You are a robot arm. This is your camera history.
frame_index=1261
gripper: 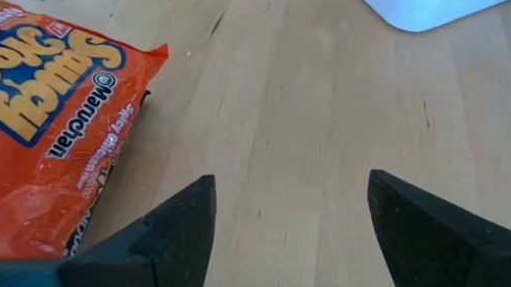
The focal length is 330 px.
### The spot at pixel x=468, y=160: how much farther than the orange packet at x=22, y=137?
7.2 cm

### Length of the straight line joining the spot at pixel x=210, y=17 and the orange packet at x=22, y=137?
17.8 cm

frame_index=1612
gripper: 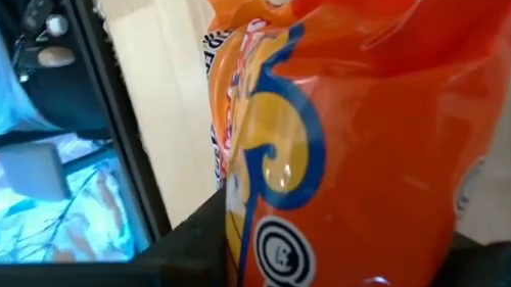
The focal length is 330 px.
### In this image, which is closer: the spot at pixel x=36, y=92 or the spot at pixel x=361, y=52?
the spot at pixel x=361, y=52

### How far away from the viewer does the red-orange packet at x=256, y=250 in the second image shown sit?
6.1 cm

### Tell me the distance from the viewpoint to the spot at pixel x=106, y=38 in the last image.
20.2 cm

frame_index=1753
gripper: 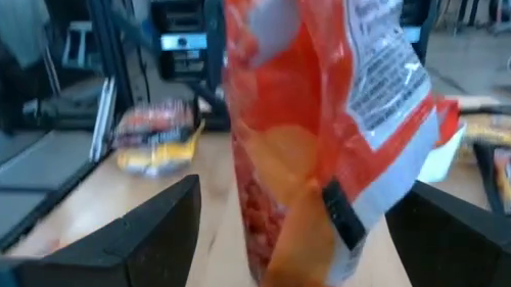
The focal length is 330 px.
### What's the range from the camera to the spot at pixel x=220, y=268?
33.8 cm

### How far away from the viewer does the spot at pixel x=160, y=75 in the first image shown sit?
23.7 cm

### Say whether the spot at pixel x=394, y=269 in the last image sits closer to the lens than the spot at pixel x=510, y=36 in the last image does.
yes

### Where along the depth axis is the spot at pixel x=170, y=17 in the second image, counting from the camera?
16.0 cm

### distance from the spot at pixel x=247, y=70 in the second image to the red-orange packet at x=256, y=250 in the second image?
3.5 cm

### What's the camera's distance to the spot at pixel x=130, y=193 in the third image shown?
46.7 cm

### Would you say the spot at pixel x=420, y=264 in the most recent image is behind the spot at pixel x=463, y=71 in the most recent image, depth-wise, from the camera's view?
no

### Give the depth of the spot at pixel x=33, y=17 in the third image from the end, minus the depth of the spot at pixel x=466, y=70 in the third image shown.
-333.0 cm

